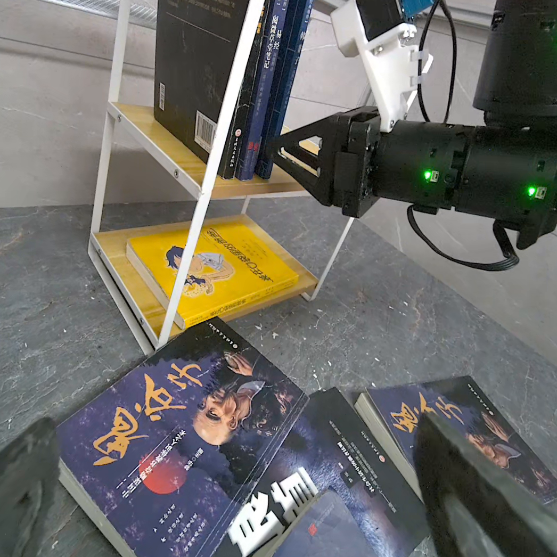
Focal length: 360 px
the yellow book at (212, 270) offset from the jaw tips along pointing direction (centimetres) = 35
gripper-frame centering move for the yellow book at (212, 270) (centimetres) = 3 left / 16 down
